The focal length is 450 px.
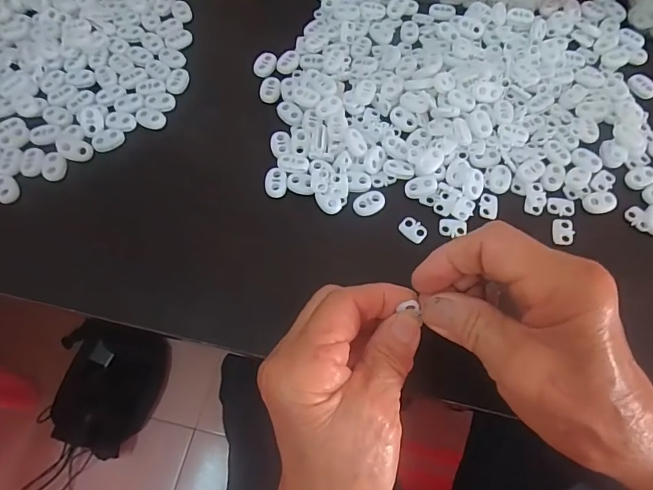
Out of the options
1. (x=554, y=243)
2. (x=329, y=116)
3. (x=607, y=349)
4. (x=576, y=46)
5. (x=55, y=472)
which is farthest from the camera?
(x=55, y=472)

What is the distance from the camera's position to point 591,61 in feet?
1.17

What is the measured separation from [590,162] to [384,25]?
199 millimetres

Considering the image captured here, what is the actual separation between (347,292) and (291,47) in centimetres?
24.8

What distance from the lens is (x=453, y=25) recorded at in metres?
0.37

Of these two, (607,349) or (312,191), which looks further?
(312,191)

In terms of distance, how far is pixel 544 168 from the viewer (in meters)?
0.31

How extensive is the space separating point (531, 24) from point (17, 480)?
4.169ft

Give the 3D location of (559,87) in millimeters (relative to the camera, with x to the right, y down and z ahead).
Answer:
(182, -123, 338)

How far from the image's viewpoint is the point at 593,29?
36.2 cm

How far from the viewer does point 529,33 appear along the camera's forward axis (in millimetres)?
363

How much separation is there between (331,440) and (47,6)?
0.41m

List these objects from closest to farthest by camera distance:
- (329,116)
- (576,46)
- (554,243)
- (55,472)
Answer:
(554,243) → (329,116) → (576,46) → (55,472)

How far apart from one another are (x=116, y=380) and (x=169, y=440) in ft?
0.61

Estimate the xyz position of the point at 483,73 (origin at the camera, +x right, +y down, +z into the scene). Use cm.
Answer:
(12.2, -13.3, 34.0)

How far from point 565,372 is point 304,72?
0.29 metres

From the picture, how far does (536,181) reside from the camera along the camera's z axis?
1.013ft

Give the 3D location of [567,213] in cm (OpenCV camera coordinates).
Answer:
(16.8, -2.2, 30.2)

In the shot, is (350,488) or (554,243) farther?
(554,243)

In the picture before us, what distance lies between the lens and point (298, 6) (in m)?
0.39

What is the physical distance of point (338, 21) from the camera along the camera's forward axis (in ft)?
1.22

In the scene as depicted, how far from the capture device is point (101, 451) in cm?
94.7

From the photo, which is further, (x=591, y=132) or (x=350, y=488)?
(x=591, y=132)
